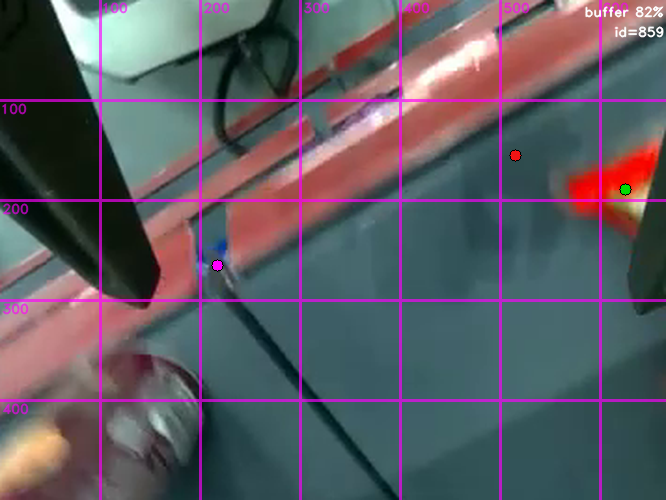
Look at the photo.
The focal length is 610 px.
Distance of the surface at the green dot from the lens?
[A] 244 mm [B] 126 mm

A

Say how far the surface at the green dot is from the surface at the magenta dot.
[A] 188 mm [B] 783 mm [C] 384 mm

A

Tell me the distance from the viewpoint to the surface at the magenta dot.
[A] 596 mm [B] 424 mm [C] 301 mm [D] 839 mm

C

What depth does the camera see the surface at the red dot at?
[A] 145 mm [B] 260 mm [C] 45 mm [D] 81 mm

B

